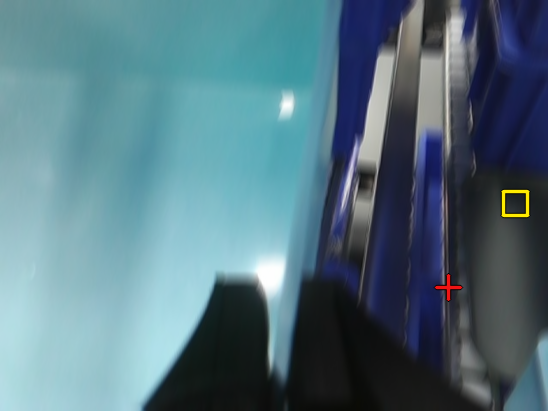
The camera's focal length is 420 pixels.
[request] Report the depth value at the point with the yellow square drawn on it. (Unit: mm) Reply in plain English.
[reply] 499 mm, roughly.
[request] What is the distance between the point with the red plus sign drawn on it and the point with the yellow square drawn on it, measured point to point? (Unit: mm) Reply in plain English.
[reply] Just about 144 mm.
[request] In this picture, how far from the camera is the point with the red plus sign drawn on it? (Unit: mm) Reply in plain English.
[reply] Its depth is about 444 mm.
